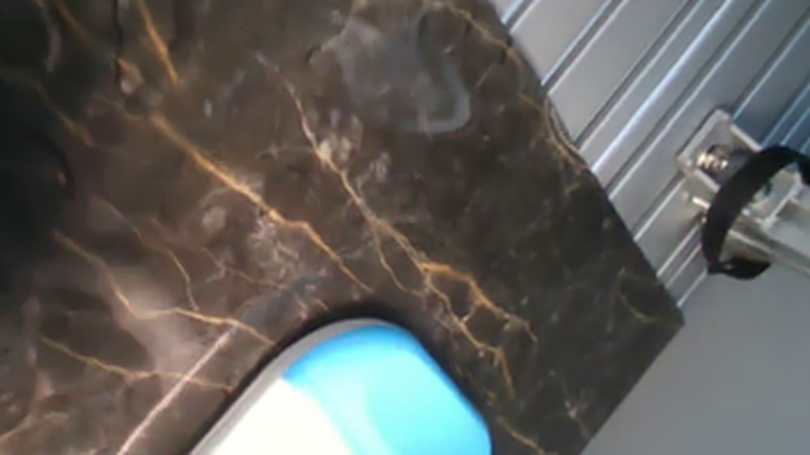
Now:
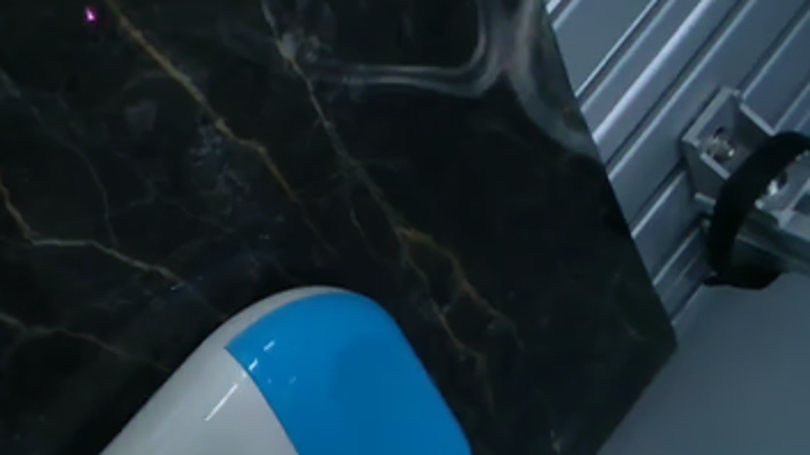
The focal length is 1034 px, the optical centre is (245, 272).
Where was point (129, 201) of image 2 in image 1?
[205, 277]
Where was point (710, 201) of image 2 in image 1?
[705, 205]
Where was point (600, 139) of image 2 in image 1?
[599, 169]
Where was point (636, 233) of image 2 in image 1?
[639, 236]
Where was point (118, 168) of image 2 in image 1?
[196, 257]
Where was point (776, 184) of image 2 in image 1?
[762, 194]
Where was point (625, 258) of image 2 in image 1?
[629, 258]
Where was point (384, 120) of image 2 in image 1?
[406, 189]
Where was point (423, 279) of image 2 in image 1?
[444, 299]
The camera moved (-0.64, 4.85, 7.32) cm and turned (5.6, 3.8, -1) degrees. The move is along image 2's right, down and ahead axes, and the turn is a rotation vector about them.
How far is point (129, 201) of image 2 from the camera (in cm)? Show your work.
In image 1: (205, 277)
Lens distortion: small
Without the rotation = (205, 277) rotated by (-5.6, -3.8, 1) degrees = (135, 377)
Parallax in y = 377 - 201 = 176 px
Pixels from centre = 377 - 272 = 105 px
Depth = (focal length * move down - pixels from centre * move ahead) / parallax = (1034 * 4.85 - 105 * 7.32) / 176 = (5014.9 - 768.6) / 176 = 4246.3 / 176 = 24.1 cm
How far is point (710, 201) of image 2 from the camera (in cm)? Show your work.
In image 1: (705, 205)
Lens distortion: small
Without the rotation = (705, 205) rotated by (-5.6, -3.8, 1) degrees = (625, 314)
Parallax in y = 314 - 201 = 113 px
Pixels from centre = 314 - 272 = 42 px
Depth = (focal length * move down - pixels from centre * move ahead) / parallax = (1034 * 4.85 - 42 * 7.32) / 113 = (5014.9 - 307.44) / 113 = 4707.46 / 113 = 41.7 cm
